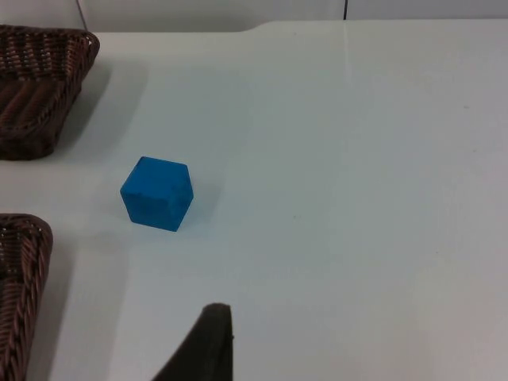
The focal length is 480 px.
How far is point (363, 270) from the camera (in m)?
0.442
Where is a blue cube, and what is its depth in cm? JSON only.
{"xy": [155, 192], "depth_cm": 45.0}
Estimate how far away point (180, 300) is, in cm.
43.0
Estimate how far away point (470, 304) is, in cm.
41.6
